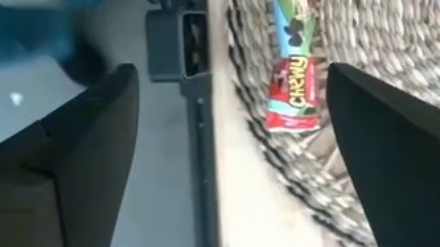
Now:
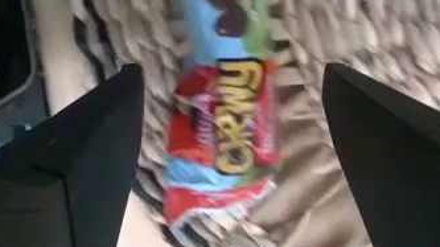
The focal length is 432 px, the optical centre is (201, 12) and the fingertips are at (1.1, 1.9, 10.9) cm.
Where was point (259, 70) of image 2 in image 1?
[307, 61]
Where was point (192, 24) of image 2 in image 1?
[280, 44]
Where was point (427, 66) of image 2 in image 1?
[391, 71]
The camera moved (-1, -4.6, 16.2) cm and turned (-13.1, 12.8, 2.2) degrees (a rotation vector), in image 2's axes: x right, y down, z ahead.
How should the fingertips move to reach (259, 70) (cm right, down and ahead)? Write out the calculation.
In image 1: (307, 61)
Lens distortion: small
With the camera's turn undone = (307, 61) rotated by (13.1, -12.8, -2.2) degrees = (208, -41)
Parallax in y = -41 − 70 = -111 px
Pixels from centre = -41 − 12 = -53 px
Depth = (focal length × move down − pixels from centre × move ahead) / parallax = (432 × (-4.6) − (-53) × 16.2) / (-111) = (-1987.2 − (-858.6)) / (-111) = -1128.6 / (-111) = 10.2 cm
Right of the camera = (x − centre x) × depth / focal length = (259 − 201) × 10.2 / 432 = 1.4 cm
Down from the camera = (y − centre y) × depth / focal length = (70 − 12) × 10.2 / 432 = 1.4 cm
Offset = (right, down, depth) − fingertips = (1.4, 1.4, 10.2) − (1.1, 1.9, 10.9) = (0.3, -0.5, -0.7) cm
Between the fingers? yes
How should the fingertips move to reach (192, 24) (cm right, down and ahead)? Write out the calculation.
In image 1: (280, 44)
Lens distortion: small
With the camera's turn undone = (280, 44) rotated by (13.1, -12.8, -2.2) degrees = (182, -57)
Parallax in y = -57 − 24 = -81 px
Pixels from centre = -57 − 12 = -69 px
Depth = (focal length × move down − pixels from centre × move ahead) / parallax = (432 × (-4.6) − (-69) × 16.2) / (-81) = (-1987.2 − (-1117.8)) / (-81) = -869.4 / (-81) = 10.7 cm
Right of the camera = (x − centre x) × depth / focal length = (192 − 201) × 10.7 / 432 = -0.2 cm
Down from the camera = (y − centre y) × depth / focal length = (24 − 12) × 10.7 / 432 = 0.3 cm
Offset = (right, down, depth) − fingertips = (-0.2, 0.3, 10.7) − (1.1, 1.9, 10.9) = (-1.3, -1.6, -0.2) cm
Between the fingers? maybe
